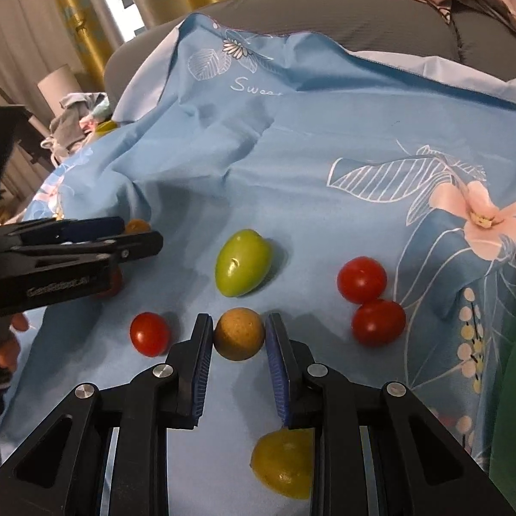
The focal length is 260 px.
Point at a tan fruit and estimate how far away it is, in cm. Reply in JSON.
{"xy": [238, 333], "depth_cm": 11.2}
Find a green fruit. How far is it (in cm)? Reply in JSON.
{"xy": [243, 262], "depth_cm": 15.7}
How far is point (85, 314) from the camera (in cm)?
19.5
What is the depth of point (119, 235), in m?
0.161
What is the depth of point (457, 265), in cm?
10.6
